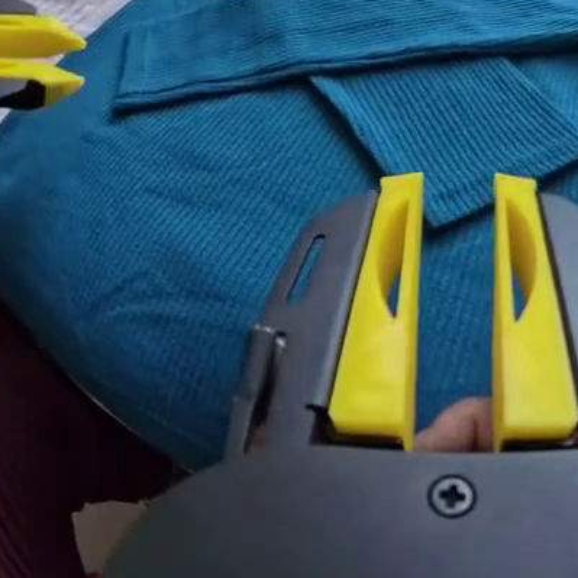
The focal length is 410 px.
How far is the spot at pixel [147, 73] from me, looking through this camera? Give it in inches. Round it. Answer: 17 inches
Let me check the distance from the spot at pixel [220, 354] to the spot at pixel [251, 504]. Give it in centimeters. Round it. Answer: 25 centimeters
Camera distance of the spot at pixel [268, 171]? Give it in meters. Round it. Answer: 0.36 meters
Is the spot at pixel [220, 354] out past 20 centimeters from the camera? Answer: Yes
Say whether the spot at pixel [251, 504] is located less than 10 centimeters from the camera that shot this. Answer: Yes
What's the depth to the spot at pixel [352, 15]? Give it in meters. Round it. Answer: 0.40 meters
